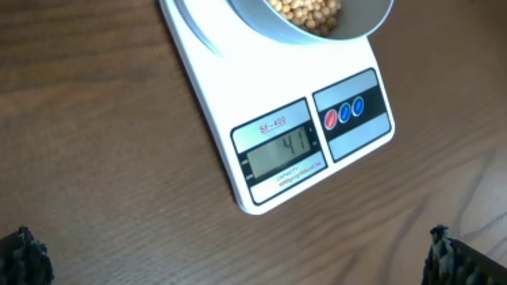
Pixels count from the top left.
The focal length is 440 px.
Q1. How far are the pincers' tips from the scale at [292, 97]? Use centimetres. No need to be exact. Format: JSON
A1. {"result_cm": 23}

Q2. what depth is the display at
Use centimetres. No need to be exact. Format: JSON
A2. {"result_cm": 31}

Q3. is the display left of the jaws
Format: JSON
A3. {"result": false}

